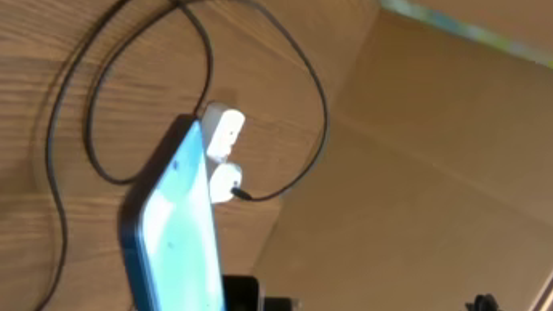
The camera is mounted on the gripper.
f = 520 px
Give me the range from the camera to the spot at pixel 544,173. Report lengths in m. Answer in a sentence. The camera is separated from the spot at pixel 544,173 by 0.831 meters.
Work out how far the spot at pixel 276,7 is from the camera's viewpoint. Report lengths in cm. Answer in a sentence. Looking through the camera, the spot at pixel 276,7 is about 62.8 centimeters away.
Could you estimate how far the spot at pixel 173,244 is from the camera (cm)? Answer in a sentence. The spot at pixel 173,244 has a depth from the camera of 17.6 centimeters.
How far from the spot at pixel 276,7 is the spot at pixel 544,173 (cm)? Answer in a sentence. The spot at pixel 276,7 lies at a distance from the spot at pixel 544,173 of about 50.0 centimeters.
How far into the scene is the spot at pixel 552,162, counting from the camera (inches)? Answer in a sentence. The spot at pixel 552,162 sits 32.6 inches from the camera.
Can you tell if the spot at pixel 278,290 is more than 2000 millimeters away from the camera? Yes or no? No.
